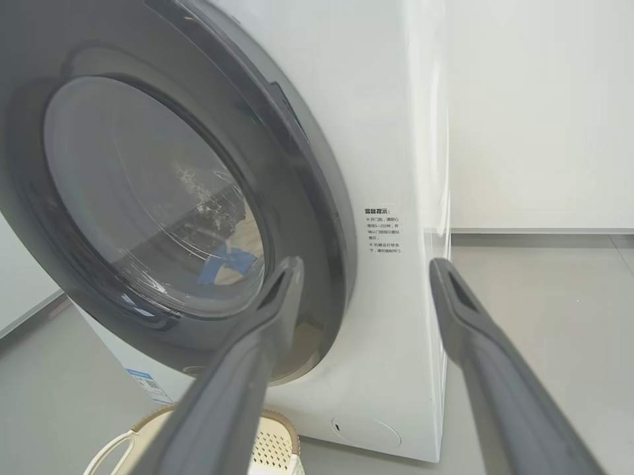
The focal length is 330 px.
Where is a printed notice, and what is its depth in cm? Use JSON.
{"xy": [384, 226], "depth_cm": 26.8}
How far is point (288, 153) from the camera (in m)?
0.227
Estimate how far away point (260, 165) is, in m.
0.244
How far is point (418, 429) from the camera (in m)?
0.423
